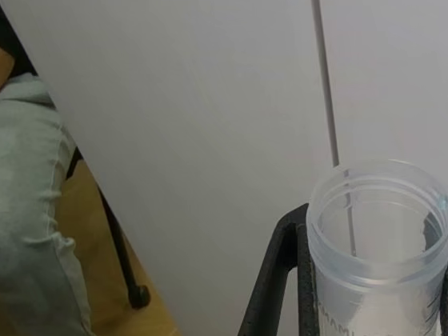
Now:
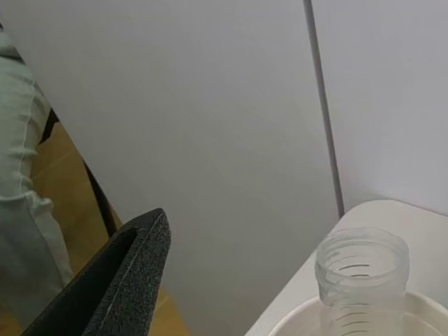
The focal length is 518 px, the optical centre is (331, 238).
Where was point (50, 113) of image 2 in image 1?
[75, 152]
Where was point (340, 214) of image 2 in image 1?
hidden
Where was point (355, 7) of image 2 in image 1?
[371, 144]
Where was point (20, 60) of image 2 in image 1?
[50, 105]
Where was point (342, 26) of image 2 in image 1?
[359, 156]
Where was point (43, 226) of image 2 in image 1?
[67, 265]
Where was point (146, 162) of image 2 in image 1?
[175, 225]
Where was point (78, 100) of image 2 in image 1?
[116, 169]
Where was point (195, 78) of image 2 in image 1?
[228, 170]
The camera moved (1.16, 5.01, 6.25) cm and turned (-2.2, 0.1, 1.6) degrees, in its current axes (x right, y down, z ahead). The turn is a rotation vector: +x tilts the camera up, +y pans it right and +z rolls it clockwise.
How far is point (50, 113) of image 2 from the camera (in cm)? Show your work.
In image 1: (75, 152)
Lens distortion: small
Corrected for the turn = (75, 152) rotated by (2.2, -0.1, -1.6) degrees = (70, 139)
Shift in y = 139 - 113 = 26 px
Pixels from centre = 139 - 238 = -99 px
Depth = (focal length * move down - pixels from centre * move ahead) / shift = (518 * 5.01 - (-99) * 6.25) / 26 = (2595.18 - (-618.75)) / 26 = 3213.93 / 26 = 123.6 cm
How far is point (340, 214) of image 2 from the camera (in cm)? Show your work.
In image 1: hidden, so can't triangulate
Depth ~ 43.3 cm
